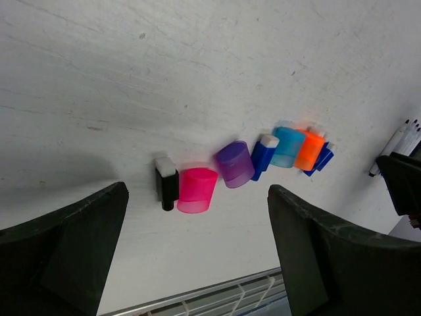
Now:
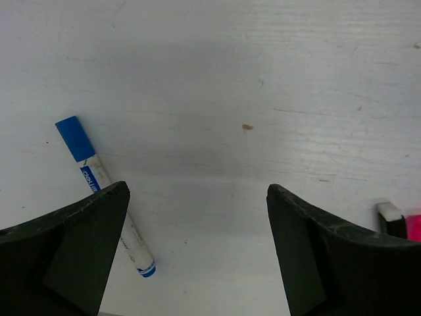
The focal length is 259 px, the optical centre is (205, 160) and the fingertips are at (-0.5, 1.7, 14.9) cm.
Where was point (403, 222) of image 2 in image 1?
[177, 177]
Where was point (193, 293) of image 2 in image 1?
out of view
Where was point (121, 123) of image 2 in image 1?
out of view
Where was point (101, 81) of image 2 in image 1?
out of view
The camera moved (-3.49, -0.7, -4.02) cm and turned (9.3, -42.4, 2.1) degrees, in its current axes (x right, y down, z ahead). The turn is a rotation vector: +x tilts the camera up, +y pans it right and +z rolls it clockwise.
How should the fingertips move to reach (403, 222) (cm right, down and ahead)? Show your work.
In image 1: (177, 177)
Lens distortion: small
Corrected for the turn = (177, 177) rotated by (-9.3, 42.4, -2.1) degrees = (400, 229)
Disparity in y = 229 - 222 = 7 px, too small to triangulate
Estimated depth ~ 17.3 cm
Right of the camera ~ 13.4 cm
Down from the camera ~ 4.2 cm
From the fingertips = (right, down, depth) - fingertips = (13.4, 4.2, 17.3) - (-0.5, 1.7, 14.9) = (13.9, 2.5, 2.4) cm
If I closed now, would that point be between the fingertips? no
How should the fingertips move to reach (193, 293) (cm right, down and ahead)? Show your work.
In image 1: out of view, so can't triangulate
Estimated depth ~ 23.8 cm
Right of the camera = (x - centre x) * depth / focal length = (193 - 205) * 23.8 / 259 = -1.1 cm
Down from the camera = (y - centre y) * depth / focal length = (293 - 160) * 23.8 / 259 = 12.2 cm
From the fingertips = (right, down, depth) - fingertips = (-1.1, 12.2, 23.8) - (-0.5, 1.7, 14.9) = (-0.6, 10.5, 8.9) cm
If I closed now, would that point be between the fingertips? no
